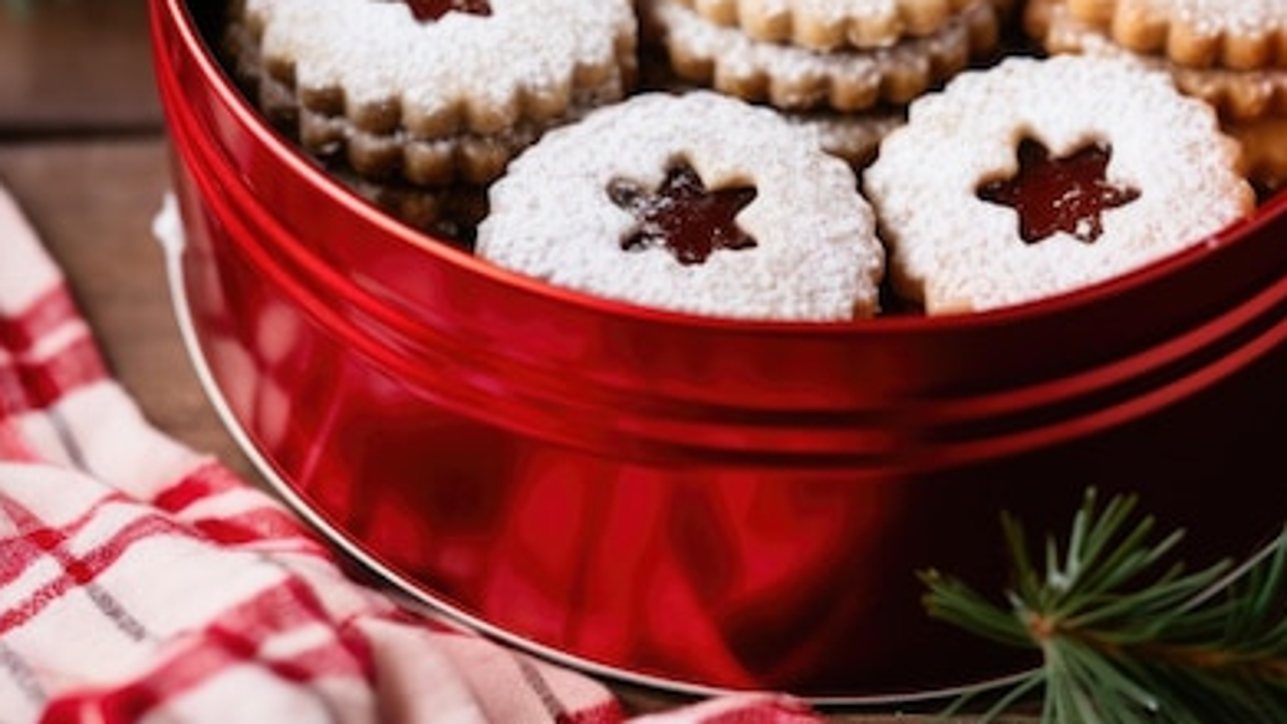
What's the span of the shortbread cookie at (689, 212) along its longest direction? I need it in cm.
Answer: 5.6
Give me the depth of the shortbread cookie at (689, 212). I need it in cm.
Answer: 56.4
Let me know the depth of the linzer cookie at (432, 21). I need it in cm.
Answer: 59.2
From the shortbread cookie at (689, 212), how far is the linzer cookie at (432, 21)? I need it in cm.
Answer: 5.7
